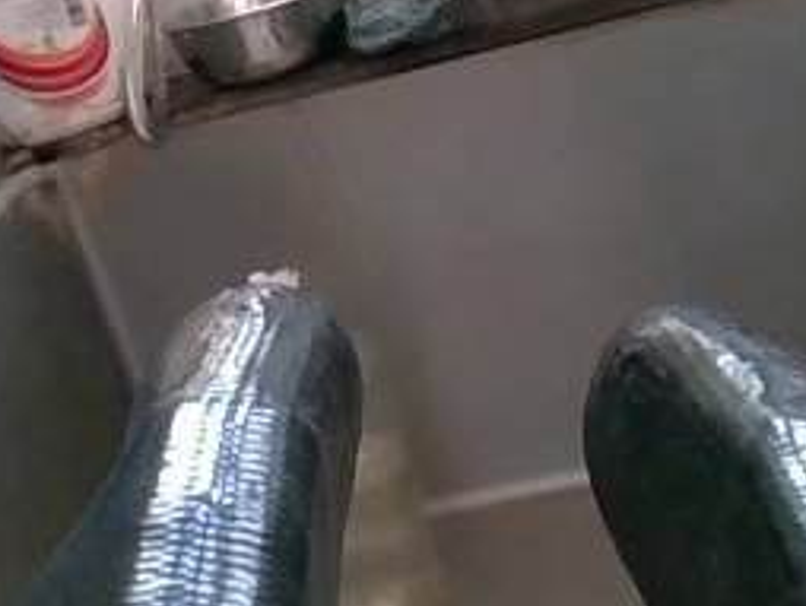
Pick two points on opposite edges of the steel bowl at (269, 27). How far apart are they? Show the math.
True span ~ 7.2 cm
Edges: (185, 56), (344, 2)
Span in the image = sqrt((344 - 185)**2 + (56 - 2)**2) = 168 px
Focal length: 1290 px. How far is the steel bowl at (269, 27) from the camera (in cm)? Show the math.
Distance from the camera = focal length * true span / span in the image = 1290 * 7.2 / 168 = 55.3 cm
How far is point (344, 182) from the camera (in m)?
0.557
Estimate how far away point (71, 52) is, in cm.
54.2
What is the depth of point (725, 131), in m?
0.540
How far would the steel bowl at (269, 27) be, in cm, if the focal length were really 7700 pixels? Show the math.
Distance from the camera = focal length * true span / span in the image = 7700 * 7.2 / 168 = 330.0 cm
